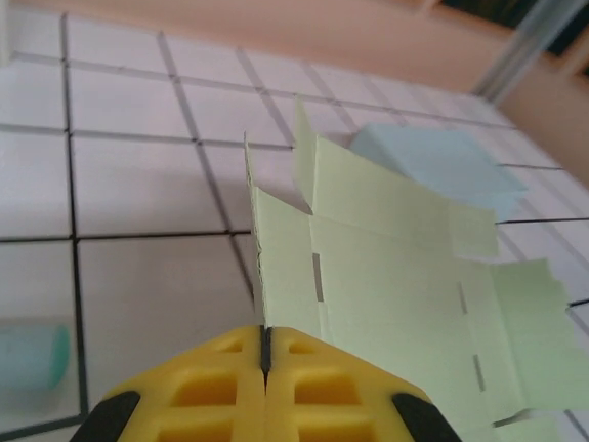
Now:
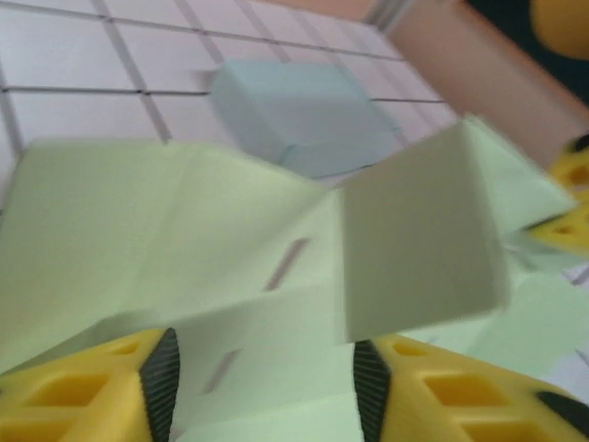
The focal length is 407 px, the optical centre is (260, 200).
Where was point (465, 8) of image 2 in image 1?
[582, 80]
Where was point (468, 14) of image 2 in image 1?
[585, 85]
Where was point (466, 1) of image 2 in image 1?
[583, 73]
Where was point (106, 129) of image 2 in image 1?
[273, 176]
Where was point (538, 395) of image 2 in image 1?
on the gripper
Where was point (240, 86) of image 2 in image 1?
[381, 146]
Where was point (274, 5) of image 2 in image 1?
[390, 80]
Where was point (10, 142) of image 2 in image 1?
[209, 181]
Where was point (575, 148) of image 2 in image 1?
moved
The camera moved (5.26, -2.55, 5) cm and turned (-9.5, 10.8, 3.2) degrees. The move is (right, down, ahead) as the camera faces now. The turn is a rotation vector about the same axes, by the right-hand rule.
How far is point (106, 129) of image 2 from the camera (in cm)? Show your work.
In image 1: (273, 176)
Lens distortion: small
Without the rotation = (273, 176) rotated by (9.5, -10.8, -3.2) degrees = (192, 108)
Shift in x = 192 - 106 = 86 px
Pixels from centre = 192 - 260 = -68 px
Depth = (focal length × move right - pixels from centre × move ahead) / shift = (407 × 5.26 - (-68) × 5) / 86 = (2140.82 - (-340)) / 86 = 2480.82 / 86 = 28.8 cm
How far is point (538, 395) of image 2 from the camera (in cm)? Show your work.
In image 1: it moves with the camera, so can't triangulate
Depth ≈ 6.2 cm
